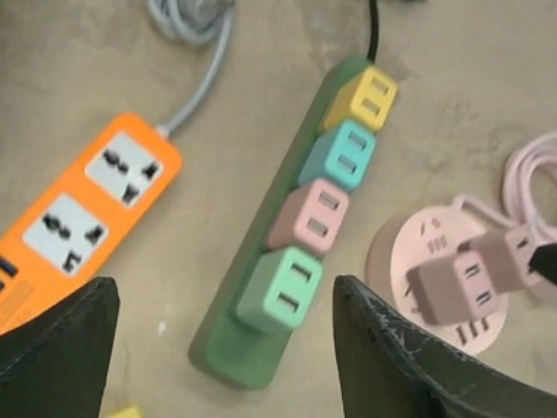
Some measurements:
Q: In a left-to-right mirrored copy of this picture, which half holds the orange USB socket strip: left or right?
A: Right
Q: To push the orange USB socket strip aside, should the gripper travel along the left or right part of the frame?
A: Left
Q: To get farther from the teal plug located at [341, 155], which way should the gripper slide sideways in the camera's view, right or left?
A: Left
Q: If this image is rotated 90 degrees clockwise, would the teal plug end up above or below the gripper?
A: Below
